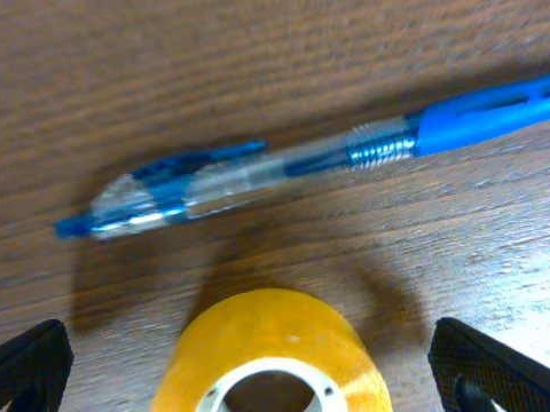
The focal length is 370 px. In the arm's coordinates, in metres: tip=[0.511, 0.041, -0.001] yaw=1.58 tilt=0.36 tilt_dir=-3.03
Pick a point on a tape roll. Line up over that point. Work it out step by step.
Tape roll: at (270, 331)
Spot straight below the gripper: (251, 338)
Gap right in the picture ≈ 0.005 m
Gap up in the picture ≈ 0.007 m
Picture right, in the arm's axes = (cos(yaw), sin(yaw)) = (cos(1.58), sin(1.58)) = (-0.009, 1.000)
Picture up, in the arm's axes = (-sin(yaw), cos(yaw)) = (-1.000, -0.009)
Move = gap right * picture right + gap up * picture up = 0.005 * (-0.009, 1.000) + 0.007 * (-1.000, -0.009) = (-0.007, 0.005) m
Goal = tip + move = (0.511, 0.041) + (-0.007, 0.005) = (0.504, 0.046) m
Length of the move = sqrt((-0.007)^2 + 0.005^2) = 0.009 m
Lined up before moving (within 0.02 m)? 0.009 < 0.02, so yes
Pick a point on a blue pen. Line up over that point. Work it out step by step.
Blue pen: at (199, 183)
Spot straight below the gripper: (251, 338)
Gap right in the picture ≈ -0.012 m
Gap up in the picture ≈ 0.040 m
Picture right, in the arm's axes = (cos(yaw), sin(yaw)) = (cos(1.58), sin(1.58)) = (-0.009, 1.000)
Picture up, in the arm's axes = (-sin(yaw), cos(yaw)) = (-1.000, -0.009)
Move = gap right * picture right + gap up * picture up = -0.012 * (-0.009, 1.000) + 0.040 * (-1.000, -0.009) = (-0.040, -0.012) m
Goal = tip + move = (0.511, 0.041) + (-0.040, -0.012) = (0.471, 0.029) m
Length of the move = sqrt((-0.040)^2 + (-0.012)^2) = 0.042 m
Lined up before moving (within 0.02 m)? 0.042 >= 0.02, so no
